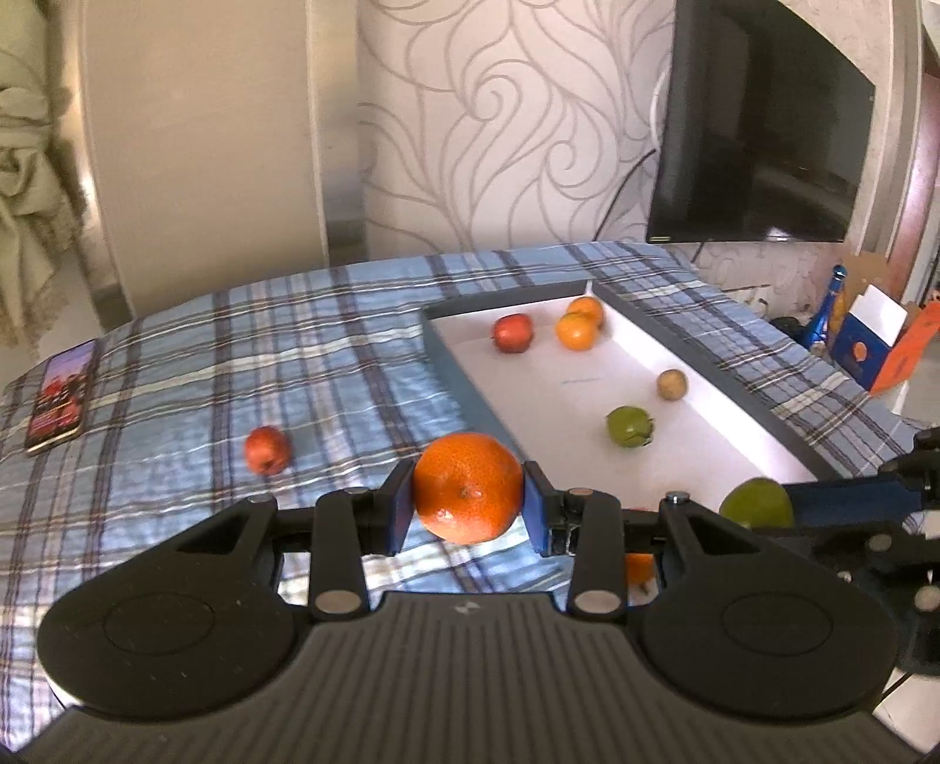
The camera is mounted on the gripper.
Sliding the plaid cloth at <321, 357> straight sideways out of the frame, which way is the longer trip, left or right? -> Right
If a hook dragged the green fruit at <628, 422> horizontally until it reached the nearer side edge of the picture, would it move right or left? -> Right
